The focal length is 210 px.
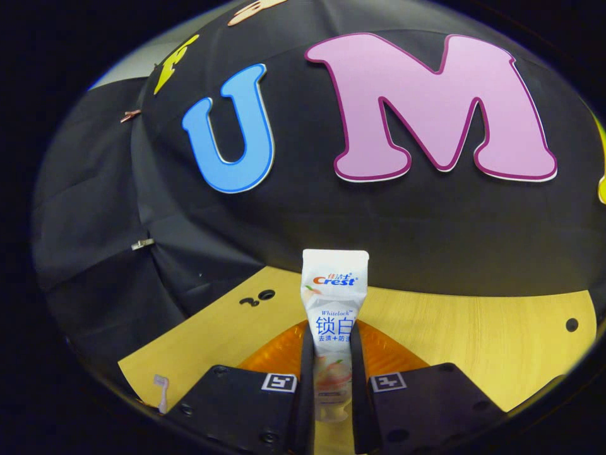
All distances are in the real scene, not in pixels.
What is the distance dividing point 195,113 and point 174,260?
672 mm

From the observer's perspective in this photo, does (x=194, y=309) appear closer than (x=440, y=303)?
No

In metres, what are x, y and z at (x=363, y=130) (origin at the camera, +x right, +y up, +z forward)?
(0.083, 0.160, 0.254)

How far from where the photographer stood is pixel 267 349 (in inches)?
3.77

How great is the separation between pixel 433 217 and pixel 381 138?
0.16 metres

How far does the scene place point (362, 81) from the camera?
0.682ft

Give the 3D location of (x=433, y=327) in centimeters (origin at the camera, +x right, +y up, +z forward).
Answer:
(25.9, -23.1, 30.4)

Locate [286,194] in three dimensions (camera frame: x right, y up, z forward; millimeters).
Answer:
(-35, 77, 414)

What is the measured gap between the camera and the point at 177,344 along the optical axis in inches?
15.67

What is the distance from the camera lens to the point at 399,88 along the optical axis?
19.0 cm

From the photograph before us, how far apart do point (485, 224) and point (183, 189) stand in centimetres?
80.2

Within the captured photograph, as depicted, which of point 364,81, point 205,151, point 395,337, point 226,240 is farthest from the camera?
point 226,240

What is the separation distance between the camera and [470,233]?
253 mm

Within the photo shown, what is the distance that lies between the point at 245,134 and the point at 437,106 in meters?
0.35

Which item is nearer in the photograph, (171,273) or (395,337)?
(395,337)

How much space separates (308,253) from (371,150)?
21.8 cm

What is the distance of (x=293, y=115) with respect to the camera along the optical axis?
11.72 inches

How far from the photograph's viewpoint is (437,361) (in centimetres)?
22.1

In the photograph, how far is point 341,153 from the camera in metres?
0.29

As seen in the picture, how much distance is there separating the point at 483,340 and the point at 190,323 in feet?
2.46

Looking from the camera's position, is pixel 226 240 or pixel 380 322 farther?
pixel 226 240

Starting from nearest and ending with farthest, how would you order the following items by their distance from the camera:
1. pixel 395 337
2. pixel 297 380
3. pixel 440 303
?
1. pixel 297 380
2. pixel 395 337
3. pixel 440 303

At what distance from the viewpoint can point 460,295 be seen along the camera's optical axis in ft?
1.12
